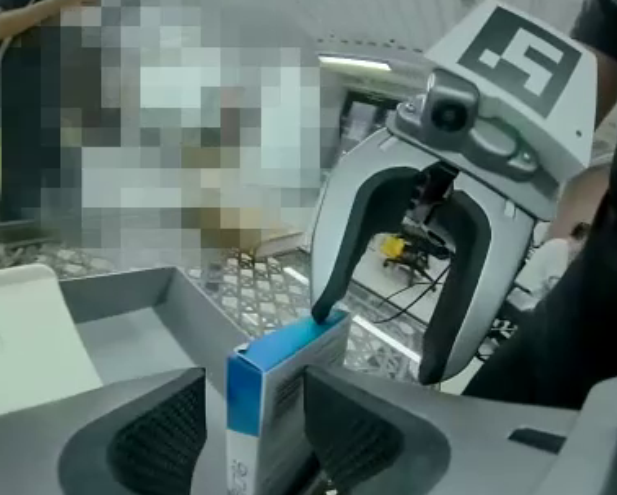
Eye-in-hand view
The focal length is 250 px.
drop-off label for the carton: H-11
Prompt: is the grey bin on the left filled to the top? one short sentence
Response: No, the part of the grey bin that's visible looks empty.

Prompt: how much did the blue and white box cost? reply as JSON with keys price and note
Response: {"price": null, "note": "can't tell the price from the photo"}

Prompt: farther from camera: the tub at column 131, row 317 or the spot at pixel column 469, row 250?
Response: Depth comparison of the tub at column 131, row 317 and the spot at pixel column 469, row 250: the farther is the tub at column 131, row 317.

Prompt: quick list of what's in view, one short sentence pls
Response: A blue and white box, a grey open bin, a pale container, gripper jaws, a second gripper with a camera and a square marker, and some cables.

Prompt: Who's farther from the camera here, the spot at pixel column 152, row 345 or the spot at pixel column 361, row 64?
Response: Between the spot at pixel column 152, row 345 and the spot at pixel column 361, row 64, the one lying at greater depth is the spot at pixel column 361, row 64.

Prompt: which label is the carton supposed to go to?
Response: H-11

